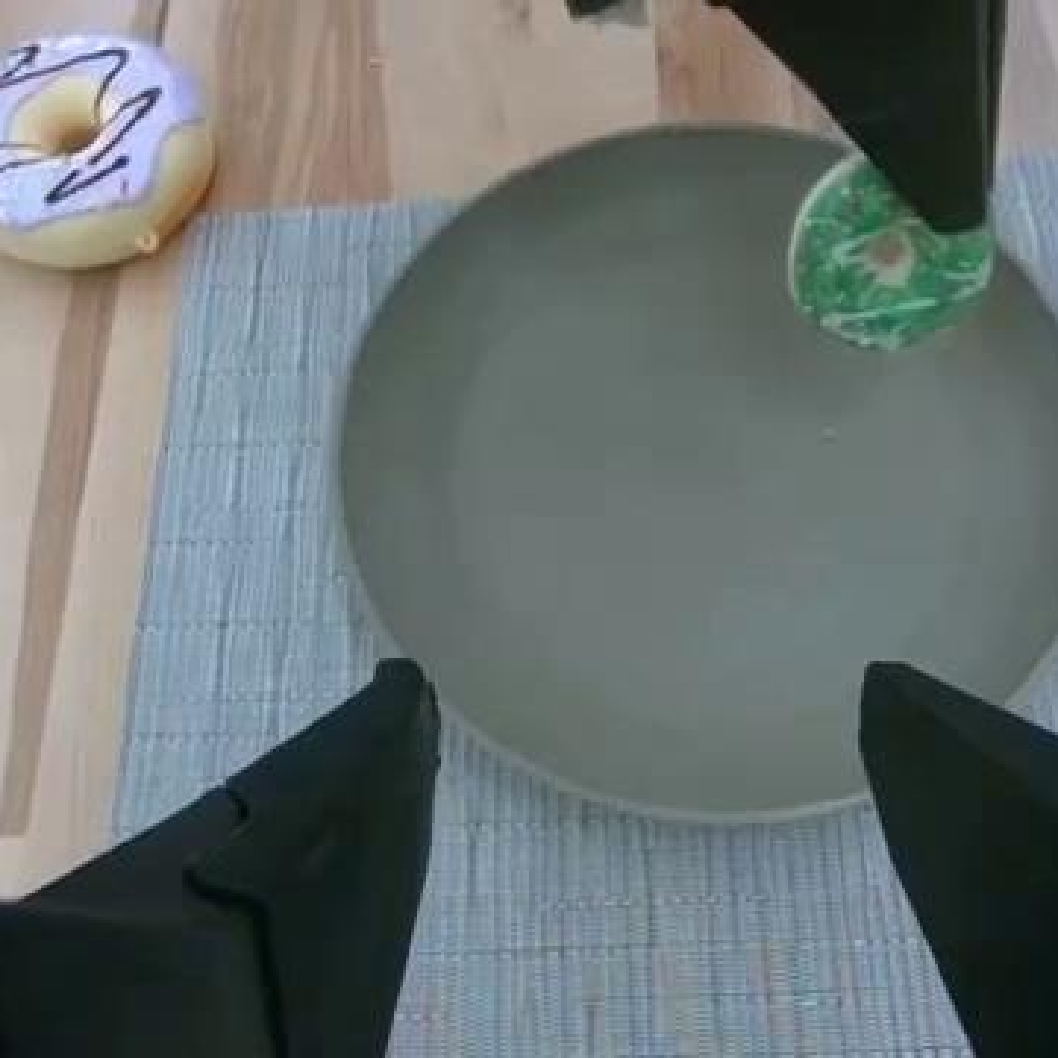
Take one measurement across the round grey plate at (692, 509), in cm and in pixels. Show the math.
Real size ≈ 19.4 cm
Edges: (407, 270), (1016, 686)
Size in the image = √((1016 − 407)² + (686 − 270)²) = 738 px
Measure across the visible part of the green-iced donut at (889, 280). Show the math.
Real size ≈ 4.8 cm
Edges: (796, 217), (969, 312)
Size in the image = √((969 − 796)² + (312 − 217)²) = 197 px
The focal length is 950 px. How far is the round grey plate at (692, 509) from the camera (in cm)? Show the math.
Depth = focal length × real size ÷ size in the image = 950 × 19.4 ÷ 738 = 25.0 cm
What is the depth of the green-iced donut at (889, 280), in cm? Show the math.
Depth = focal length × real size ÷ size in the image = 950 × 4.8 ÷ 197 = 23.1 cm
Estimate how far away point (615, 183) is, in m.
0.29
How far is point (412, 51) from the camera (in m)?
0.33
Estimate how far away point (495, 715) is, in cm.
23.1
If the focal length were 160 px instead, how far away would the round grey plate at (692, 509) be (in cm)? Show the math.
Depth = focal length × real size ÷ size in the image = 160 × 19.4 ÷ 738 = 4.2 cm
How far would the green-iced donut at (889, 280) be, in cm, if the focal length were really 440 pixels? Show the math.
Depth = focal length × real size ÷ size in the image = 440 × 4.8 ÷ 197 = 10.7 cm
